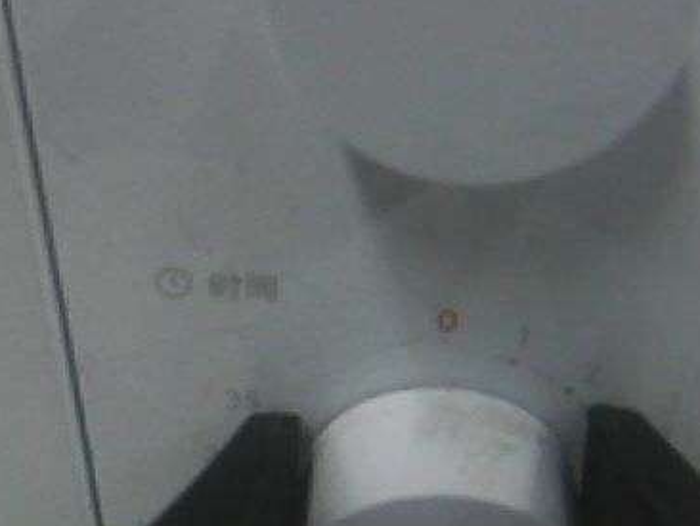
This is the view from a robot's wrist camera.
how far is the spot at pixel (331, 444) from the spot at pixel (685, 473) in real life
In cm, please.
4.2 centimetres
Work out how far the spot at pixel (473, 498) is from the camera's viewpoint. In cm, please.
10.5 centimetres
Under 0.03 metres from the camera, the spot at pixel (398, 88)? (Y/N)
N
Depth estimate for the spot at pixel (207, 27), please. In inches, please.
3.8 inches
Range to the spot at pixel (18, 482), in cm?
13.2 centimetres
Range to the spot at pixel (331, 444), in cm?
11.8 centimetres
